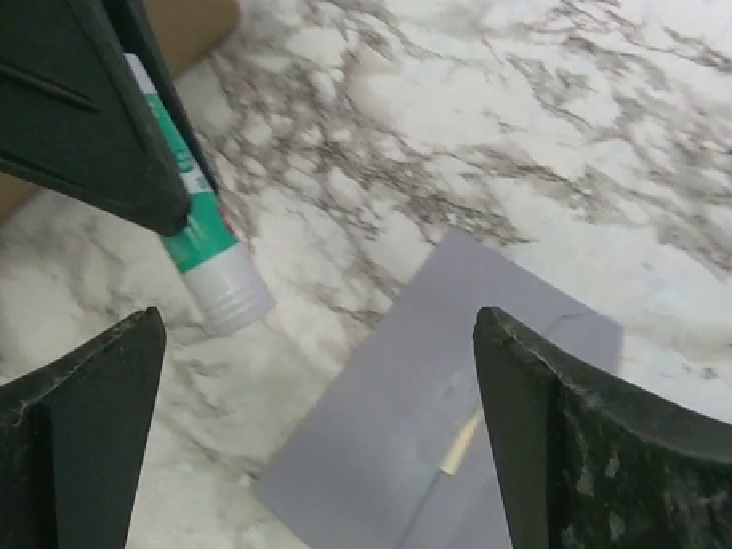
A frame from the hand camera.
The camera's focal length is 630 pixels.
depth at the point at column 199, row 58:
53.9 cm
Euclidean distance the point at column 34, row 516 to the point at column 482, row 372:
9.4 cm
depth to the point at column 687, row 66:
47.2 cm
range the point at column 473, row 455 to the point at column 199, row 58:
39.7 cm
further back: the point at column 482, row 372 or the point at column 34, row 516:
the point at column 482, row 372
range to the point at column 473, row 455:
38.5 cm
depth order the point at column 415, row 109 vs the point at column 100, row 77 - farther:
the point at column 415, row 109
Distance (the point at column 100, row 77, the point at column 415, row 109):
36.3 cm
